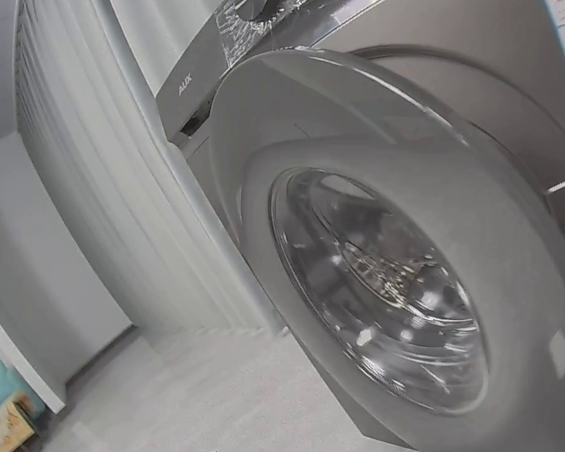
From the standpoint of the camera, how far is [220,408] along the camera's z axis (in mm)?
1148

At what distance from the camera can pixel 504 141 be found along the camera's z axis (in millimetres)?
231

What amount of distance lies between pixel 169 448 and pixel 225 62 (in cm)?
130.7

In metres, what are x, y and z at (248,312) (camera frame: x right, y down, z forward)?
(-0.184, 0.436, 1.641)

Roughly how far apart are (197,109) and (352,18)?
258 millimetres

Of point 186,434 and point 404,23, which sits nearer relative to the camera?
point 404,23

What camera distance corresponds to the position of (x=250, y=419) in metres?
0.98

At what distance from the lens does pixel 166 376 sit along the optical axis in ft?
5.97

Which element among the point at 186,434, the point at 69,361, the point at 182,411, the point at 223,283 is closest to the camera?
the point at 186,434

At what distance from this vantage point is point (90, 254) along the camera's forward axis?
10.306 ft

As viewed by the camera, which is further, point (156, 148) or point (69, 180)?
point (69, 180)

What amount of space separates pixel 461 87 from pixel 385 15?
0.291 feet

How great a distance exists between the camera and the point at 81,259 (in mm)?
3387

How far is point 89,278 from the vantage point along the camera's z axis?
11.185 feet

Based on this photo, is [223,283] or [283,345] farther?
[223,283]

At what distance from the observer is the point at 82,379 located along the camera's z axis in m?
3.20

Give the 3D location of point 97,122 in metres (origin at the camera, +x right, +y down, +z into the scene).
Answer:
(-1.012, -0.584, 1.704)

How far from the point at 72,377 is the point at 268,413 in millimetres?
3466

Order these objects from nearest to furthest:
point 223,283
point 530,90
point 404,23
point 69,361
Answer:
1. point 530,90
2. point 404,23
3. point 223,283
4. point 69,361

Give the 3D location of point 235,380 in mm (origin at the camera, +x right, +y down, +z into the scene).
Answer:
(-225, 649, 1298)

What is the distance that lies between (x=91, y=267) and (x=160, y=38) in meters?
3.01

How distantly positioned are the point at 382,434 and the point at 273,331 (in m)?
0.87

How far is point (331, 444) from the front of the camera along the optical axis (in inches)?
27.06
